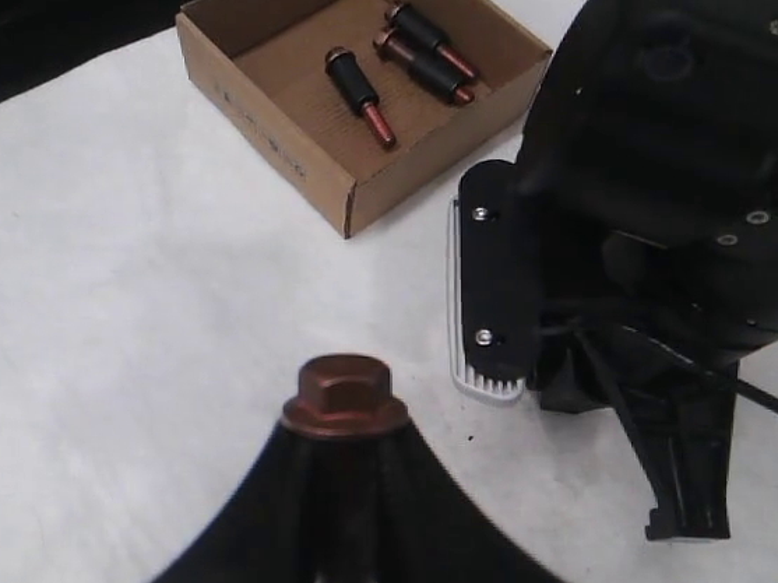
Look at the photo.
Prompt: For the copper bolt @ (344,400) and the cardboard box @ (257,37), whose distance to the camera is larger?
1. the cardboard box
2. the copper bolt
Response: 1

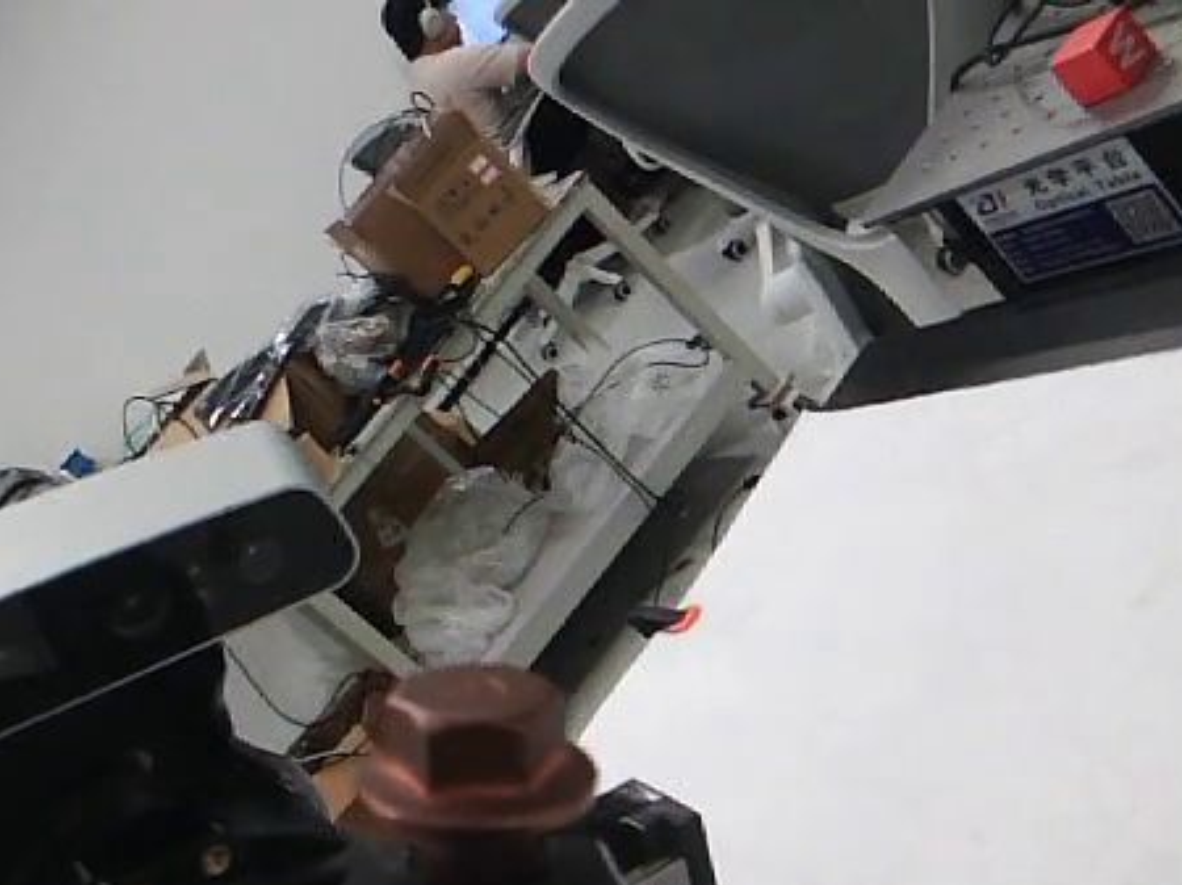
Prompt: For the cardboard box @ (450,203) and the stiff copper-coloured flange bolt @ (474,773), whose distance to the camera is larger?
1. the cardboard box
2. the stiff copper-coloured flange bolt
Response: 1

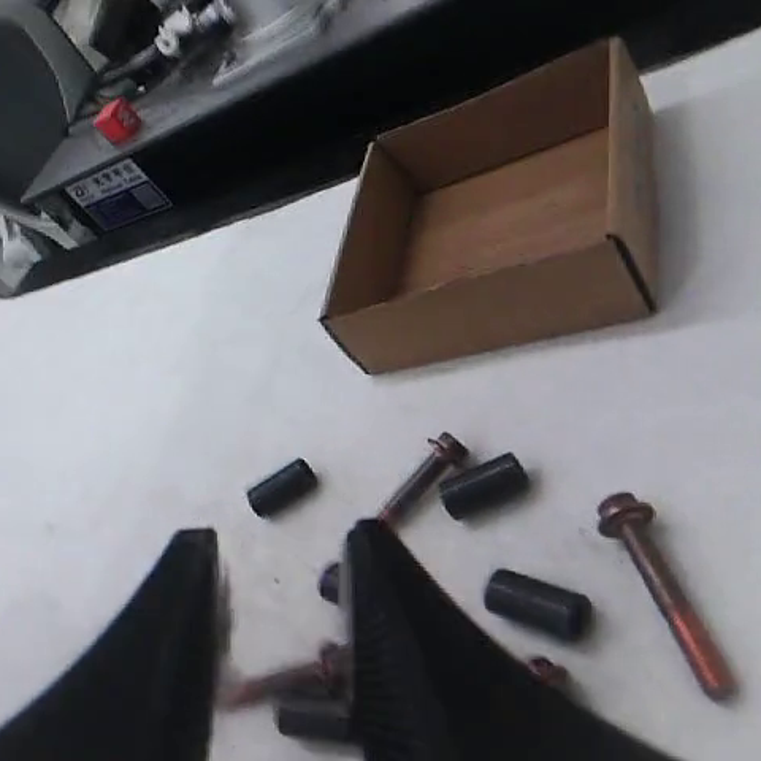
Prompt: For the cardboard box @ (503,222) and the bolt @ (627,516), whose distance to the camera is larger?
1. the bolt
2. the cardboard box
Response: 2

